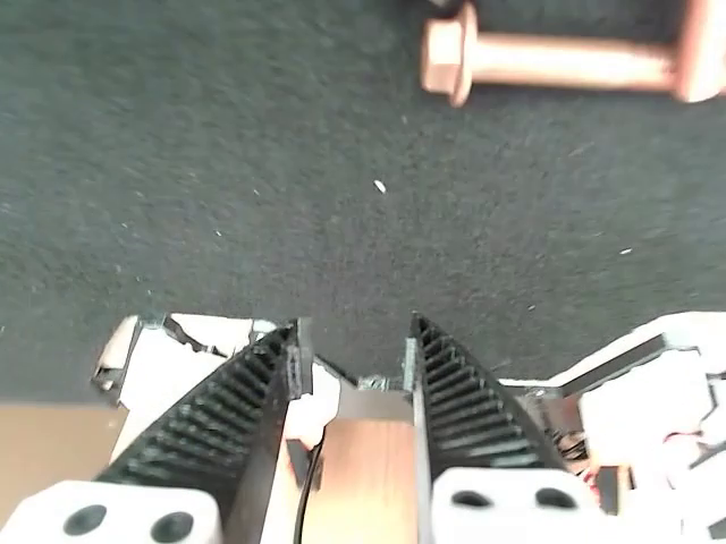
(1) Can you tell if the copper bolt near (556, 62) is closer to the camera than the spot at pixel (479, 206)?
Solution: Yes
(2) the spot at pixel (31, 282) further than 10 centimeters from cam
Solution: Yes
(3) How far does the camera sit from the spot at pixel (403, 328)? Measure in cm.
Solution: 20.7
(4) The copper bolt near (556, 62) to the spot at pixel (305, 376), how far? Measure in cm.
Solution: 9.4
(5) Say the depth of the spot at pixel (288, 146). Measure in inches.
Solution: 6.1
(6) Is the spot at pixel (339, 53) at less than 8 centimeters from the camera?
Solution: No
